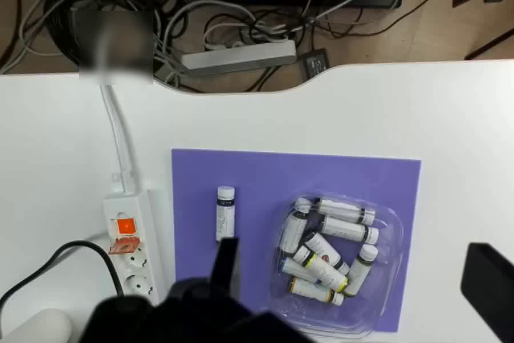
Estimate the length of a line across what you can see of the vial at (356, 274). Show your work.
Actual span ≈ 7.8 cm
Endpoints: (346, 295), (371, 245)
Span in the image = √((371 − 346)² + (295 − 245)²) = 56 px
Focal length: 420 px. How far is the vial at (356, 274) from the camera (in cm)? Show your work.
Distance = focal length × actual span / span in the image = 420 × 7.8 / 56 = 58.5 cm
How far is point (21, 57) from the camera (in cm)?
138.1
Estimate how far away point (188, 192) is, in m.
0.563
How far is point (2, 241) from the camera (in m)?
0.591
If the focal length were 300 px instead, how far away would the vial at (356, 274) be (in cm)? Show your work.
Distance = focal length × actual span / span in the image = 300 × 7.8 / 56 = 41.8 cm
